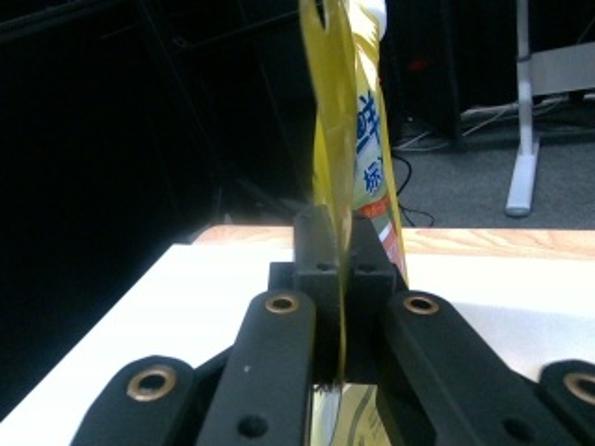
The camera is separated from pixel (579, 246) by 0.351 m.
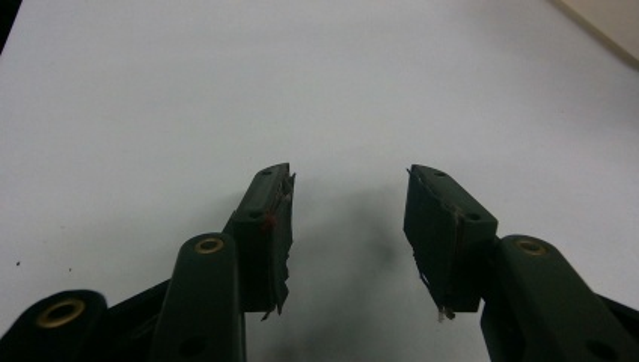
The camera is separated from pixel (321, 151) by 0.140 m.
